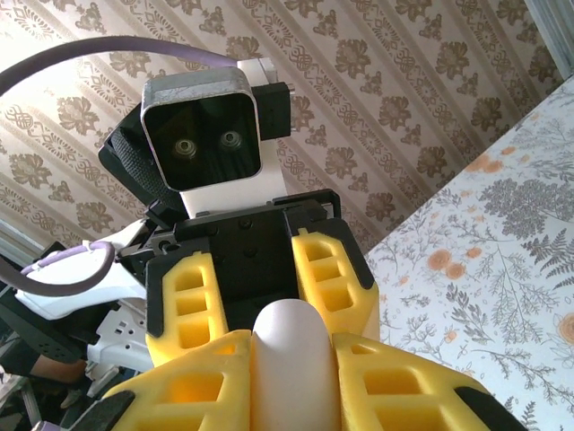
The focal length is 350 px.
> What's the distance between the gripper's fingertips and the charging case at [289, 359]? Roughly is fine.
17 millimetres
